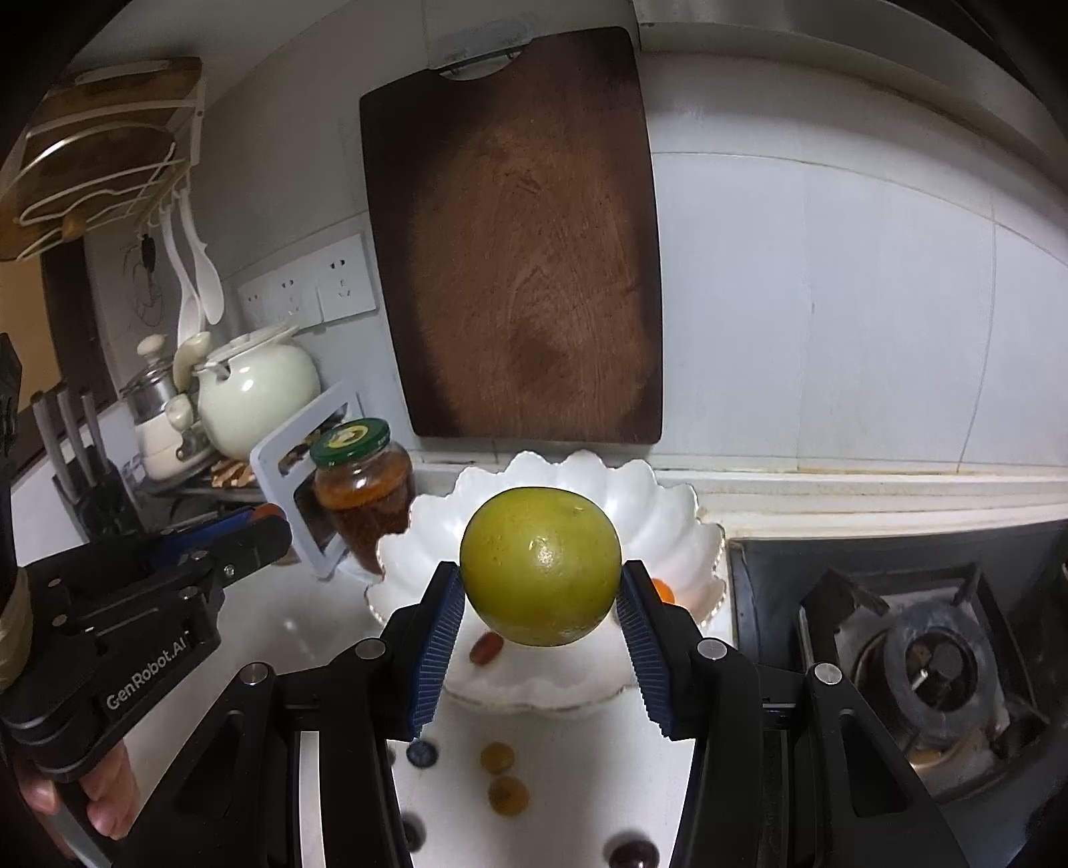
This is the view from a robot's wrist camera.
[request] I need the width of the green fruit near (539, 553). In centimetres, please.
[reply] 4.4 cm
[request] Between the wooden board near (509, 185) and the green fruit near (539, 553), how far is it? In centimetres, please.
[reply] 31.7 cm
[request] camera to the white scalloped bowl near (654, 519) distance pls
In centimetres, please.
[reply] 37.7 cm
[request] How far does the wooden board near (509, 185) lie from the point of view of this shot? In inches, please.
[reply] 11.4 in
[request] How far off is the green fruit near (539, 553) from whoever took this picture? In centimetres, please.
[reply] 10.2 cm
